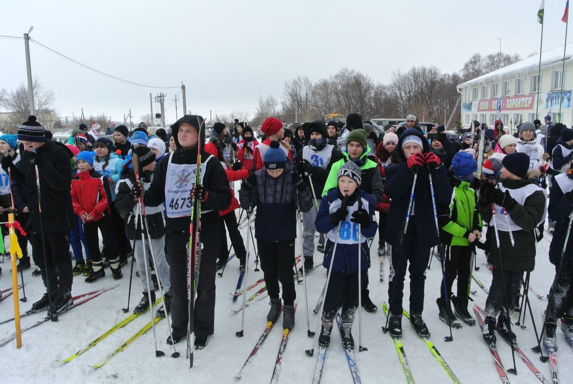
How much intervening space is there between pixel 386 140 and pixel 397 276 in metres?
2.86

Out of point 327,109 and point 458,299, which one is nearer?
point 458,299

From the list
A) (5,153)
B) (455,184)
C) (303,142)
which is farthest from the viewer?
(303,142)

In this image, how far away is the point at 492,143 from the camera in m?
8.69

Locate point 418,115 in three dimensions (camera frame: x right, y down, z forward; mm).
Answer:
(17426, -10118, 46844)

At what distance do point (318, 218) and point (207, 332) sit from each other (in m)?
1.65

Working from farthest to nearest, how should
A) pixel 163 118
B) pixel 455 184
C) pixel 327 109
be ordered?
pixel 327 109 → pixel 163 118 → pixel 455 184

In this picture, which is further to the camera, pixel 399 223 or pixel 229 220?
pixel 229 220

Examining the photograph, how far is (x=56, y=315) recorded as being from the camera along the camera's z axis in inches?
167

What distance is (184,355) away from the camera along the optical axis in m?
3.47

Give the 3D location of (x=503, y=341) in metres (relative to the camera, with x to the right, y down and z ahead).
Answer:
(2.22, 1.52, 3.62)

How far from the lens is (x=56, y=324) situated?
4098 millimetres

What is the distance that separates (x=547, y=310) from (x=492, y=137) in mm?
5035

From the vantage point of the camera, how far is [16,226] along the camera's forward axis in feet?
12.7

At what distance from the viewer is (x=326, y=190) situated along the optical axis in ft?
12.4

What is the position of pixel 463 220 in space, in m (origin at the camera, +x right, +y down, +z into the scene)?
(1.95, 0.31, 3.91)

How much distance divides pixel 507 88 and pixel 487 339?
1396 inches

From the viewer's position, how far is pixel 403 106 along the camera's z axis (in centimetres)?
6116

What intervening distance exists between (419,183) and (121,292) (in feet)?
13.5

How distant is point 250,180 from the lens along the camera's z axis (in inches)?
149

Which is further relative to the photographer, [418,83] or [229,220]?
[418,83]

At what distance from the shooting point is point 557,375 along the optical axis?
10.2 ft

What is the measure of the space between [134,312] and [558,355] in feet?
14.9
